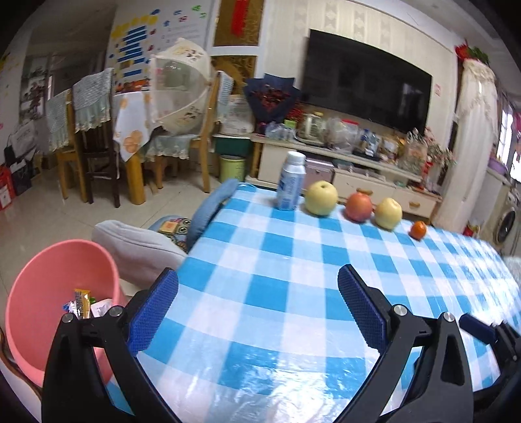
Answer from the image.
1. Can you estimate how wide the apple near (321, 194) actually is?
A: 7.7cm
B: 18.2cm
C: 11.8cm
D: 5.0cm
A
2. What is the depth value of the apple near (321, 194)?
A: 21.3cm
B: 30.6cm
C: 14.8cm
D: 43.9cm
D
